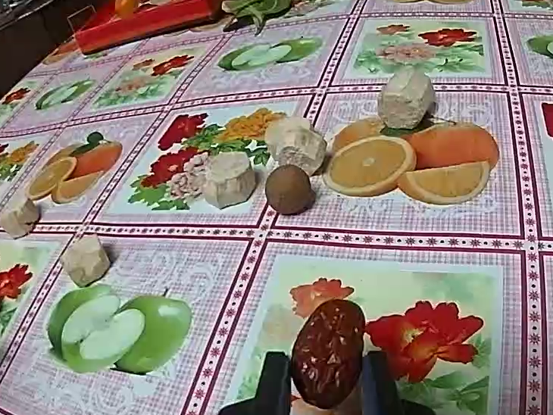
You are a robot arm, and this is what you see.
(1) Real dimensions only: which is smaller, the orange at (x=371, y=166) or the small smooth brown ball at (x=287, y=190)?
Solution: the small smooth brown ball
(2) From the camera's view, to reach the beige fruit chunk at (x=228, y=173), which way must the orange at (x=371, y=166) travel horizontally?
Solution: left
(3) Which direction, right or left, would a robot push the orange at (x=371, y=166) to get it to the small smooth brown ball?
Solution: left
